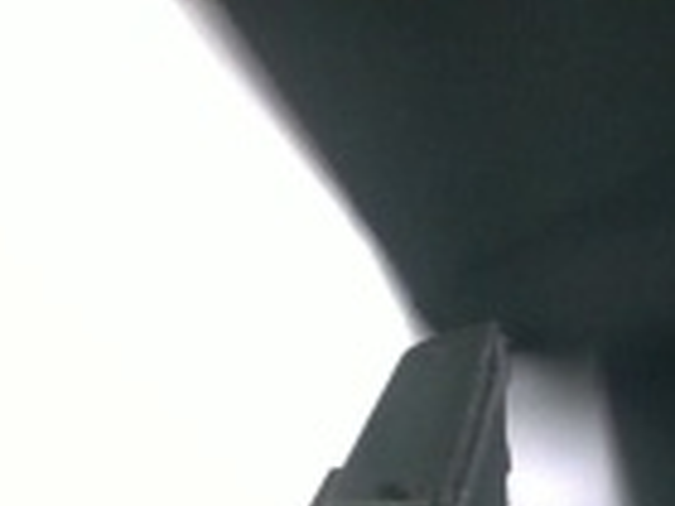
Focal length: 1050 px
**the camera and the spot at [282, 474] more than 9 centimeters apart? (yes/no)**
yes

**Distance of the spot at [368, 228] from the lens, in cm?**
12.9 centimeters

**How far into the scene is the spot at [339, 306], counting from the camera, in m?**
0.134 meters

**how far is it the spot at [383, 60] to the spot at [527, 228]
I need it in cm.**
3.1 centimeters

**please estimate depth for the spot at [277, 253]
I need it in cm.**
14.4 centimeters

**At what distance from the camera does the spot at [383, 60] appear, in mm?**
136 millimeters

